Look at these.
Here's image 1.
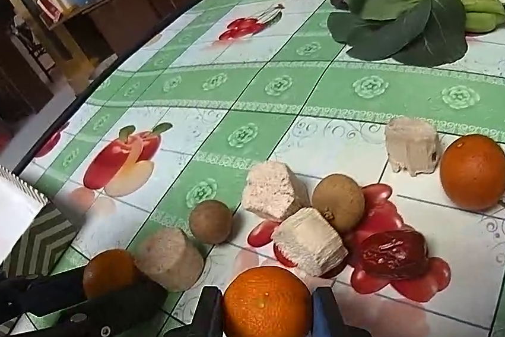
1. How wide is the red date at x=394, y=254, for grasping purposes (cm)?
1.9 centimetres.
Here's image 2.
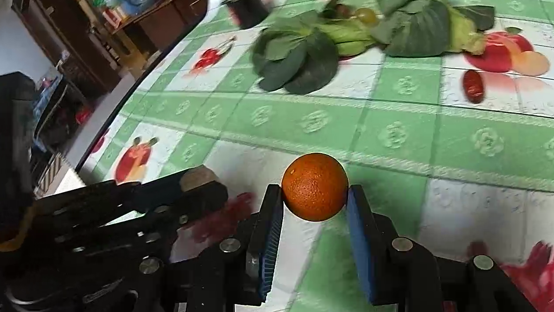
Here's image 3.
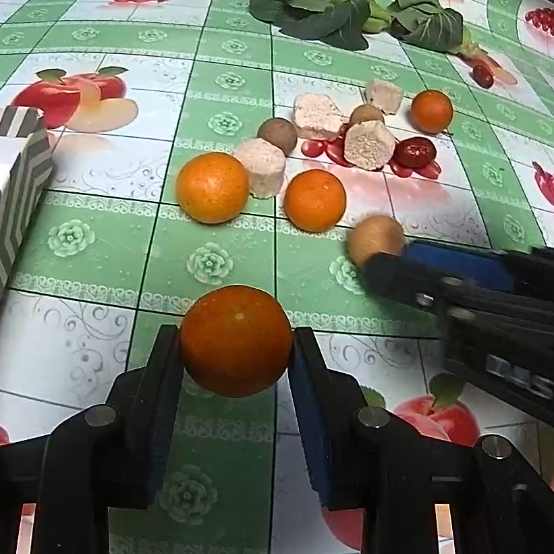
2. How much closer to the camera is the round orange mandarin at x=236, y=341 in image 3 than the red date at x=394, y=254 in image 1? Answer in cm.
2.5 centimetres.
